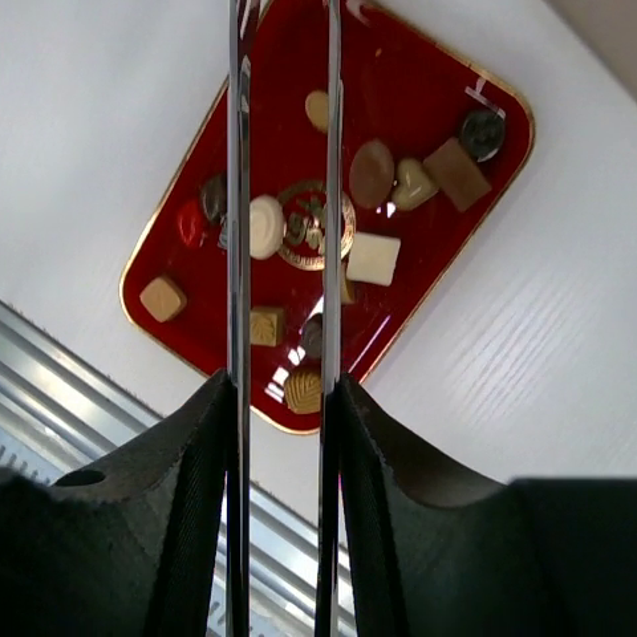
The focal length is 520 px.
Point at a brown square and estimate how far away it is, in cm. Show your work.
Location: (451, 166)
Edge pixels: (437, 150), (477, 200)
Size in pixels = √((477 − 437)² + (200 − 150)²) = 64 px
Real size ≈ 3.5 cm
Distance = focal length × real size / size in pixels = 520 × 3.5 / 64 = 28.4 cm
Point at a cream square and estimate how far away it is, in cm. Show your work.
Location: (374, 252)
Edge pixels: (368, 282), (378, 235)
Size in pixels = √((378 − 368)² + (282 − 235)²) = 48 px
Real size ≈ 2.8 cm
Distance = focal length × real size / size in pixels = 520 × 2.8 / 48 = 30.3 cm
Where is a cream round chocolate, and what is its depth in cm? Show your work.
Location: (266, 211)
Edge pixels: (267, 195), (267, 258)
Size in pixels = 258 − 195 = 63 px
Real size ≈ 3.8 cm
Distance = focal length × real size / size in pixels = 520 × 3.8 / 63 = 31.4 cm
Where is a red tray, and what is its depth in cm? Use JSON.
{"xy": [410, 92], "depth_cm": 29.4}
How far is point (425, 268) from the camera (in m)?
0.310
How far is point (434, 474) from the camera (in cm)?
7.6
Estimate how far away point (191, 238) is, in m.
0.332
